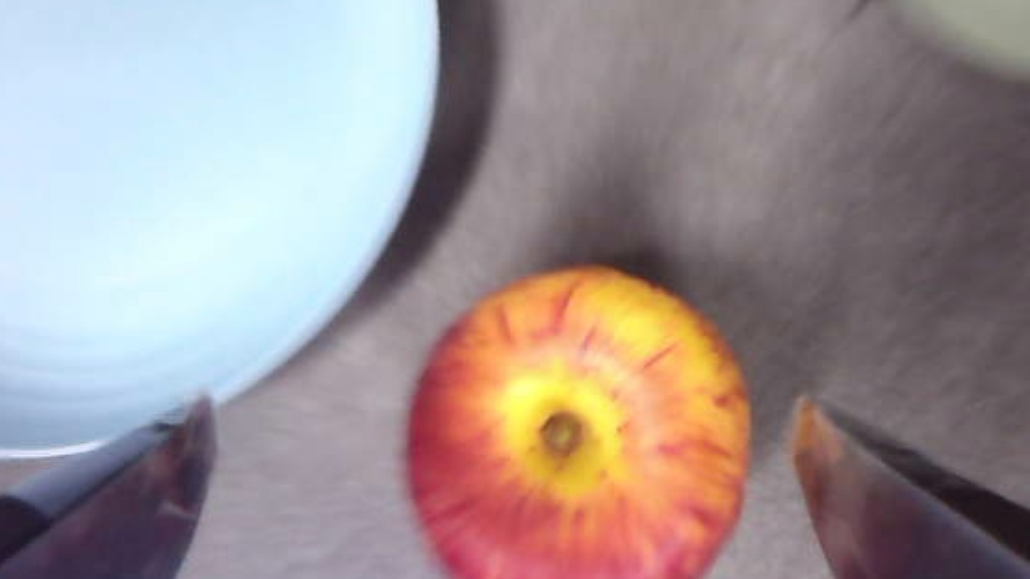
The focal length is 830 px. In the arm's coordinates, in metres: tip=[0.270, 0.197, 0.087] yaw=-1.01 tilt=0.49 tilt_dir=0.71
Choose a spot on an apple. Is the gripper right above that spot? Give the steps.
Apple: pixel (578, 438)
Going straight down, the gripper lands at: (517, 412)
Offset right in the picture ≈ 0.011 m
Offset up in the picture ≈ -0.005 m
Picture right, in the arm's axes = (cos(yaw), sin(yaw)) = (cos(-1.01), sin(-1.01)) = (0.532, -0.847)
Picture up, in the arm's axes = (-sin(yaw), cos(yaw)) = (0.847, 0.532)
Move = offset right · picture right + offset up · picture up = 0.011 · (0.532, -0.847) + (-0.005) · (0.847, 0.532) = (0.002, -0.012) m
New position = tip + move = (0.270, 0.197) + (0.002, -0.012) = (0.272, 0.185) m
Length of the move = √(0.002² + (-0.012)²) = 0.012 m
Lined up (within 0.02 m)? 0.012 < 0.02, so yes
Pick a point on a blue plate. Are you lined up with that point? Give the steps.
Blue plate: pixel (123, 95)
Going straight down, the gripper lands at: (517, 412)
Offset right in the picture ≈ -0.112 m
Offset up in the picture ≈ 0.080 m
Picture right, in the arm's axes = (cos(yaw), sin(yaw)) = (cos(-1.01), sin(-1.01)) = (0.532, -0.847)
Picture up, in the arm's axes = (-sin(yaw), cos(yaw)) = (0.847, 0.532)
Move = offset right · picture right + offset up · picture up = -0.112 · (0.532, -0.847) + 0.080 · (0.847, 0.532) = (0.008, 0.137) m
New position = tip + move = (0.270, 0.197) + (0.008, 0.137) = (0.278, 0.334) m
Length of the move = √(0.008² + 0.137²) = 0.137 m
Lined up (within 0.02 m)? 0.137 ≥ 0.02, so no
